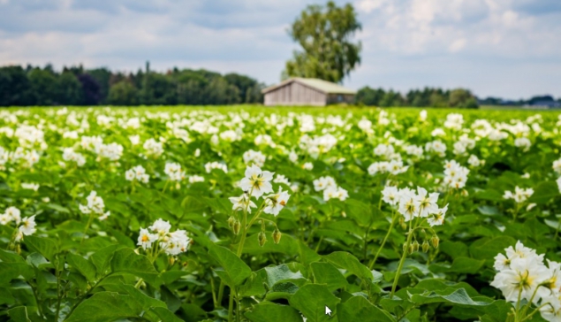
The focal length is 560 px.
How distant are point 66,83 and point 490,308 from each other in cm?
5586

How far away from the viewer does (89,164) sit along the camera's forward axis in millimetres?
4621

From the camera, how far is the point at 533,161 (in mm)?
4609

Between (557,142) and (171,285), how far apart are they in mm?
6234

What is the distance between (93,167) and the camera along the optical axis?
480cm

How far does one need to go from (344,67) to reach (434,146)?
203 feet

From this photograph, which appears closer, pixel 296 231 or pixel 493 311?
pixel 493 311

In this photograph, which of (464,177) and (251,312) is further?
(464,177)

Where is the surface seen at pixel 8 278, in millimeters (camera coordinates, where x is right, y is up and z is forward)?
(-740, -318, 1536)

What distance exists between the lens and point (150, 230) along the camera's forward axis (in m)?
2.11

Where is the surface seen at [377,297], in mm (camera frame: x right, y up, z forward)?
(261, -367, 1519)

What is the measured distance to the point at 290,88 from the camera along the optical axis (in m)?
65.9

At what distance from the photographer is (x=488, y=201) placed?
3.98 m

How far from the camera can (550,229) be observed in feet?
9.75

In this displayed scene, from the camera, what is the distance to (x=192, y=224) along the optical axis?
243cm

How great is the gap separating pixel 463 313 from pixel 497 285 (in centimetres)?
58

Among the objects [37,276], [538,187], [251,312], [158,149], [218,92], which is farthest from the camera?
[218,92]

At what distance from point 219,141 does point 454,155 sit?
7.16 ft

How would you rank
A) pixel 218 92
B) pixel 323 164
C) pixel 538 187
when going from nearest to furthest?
pixel 538 187 < pixel 323 164 < pixel 218 92

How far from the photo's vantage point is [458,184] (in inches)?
103

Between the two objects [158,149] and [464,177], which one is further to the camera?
[158,149]

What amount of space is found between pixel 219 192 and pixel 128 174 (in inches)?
26.7

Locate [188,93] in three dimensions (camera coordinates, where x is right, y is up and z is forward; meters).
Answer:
(-10.94, 8.04, 67.25)
